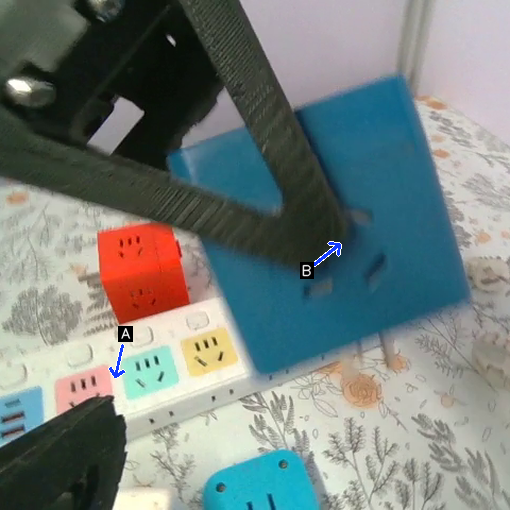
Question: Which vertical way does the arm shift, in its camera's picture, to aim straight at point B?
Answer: Up.

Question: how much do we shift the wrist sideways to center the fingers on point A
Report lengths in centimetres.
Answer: 14.7 centimeters to the left.

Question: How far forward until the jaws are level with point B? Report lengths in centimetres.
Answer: 2.3 centimeters.

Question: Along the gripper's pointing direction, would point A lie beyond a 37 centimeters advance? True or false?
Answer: False.

